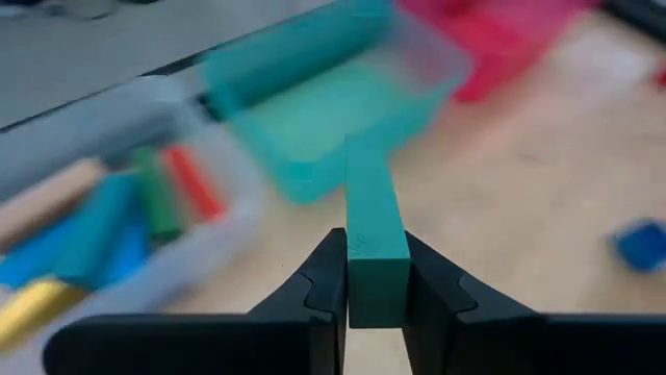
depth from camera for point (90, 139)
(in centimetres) 22.6
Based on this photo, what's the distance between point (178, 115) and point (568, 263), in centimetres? 31.6
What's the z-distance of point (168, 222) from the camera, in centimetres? 21.9
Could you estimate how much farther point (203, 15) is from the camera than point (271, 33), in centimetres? 143.0
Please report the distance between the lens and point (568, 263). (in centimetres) 25.9
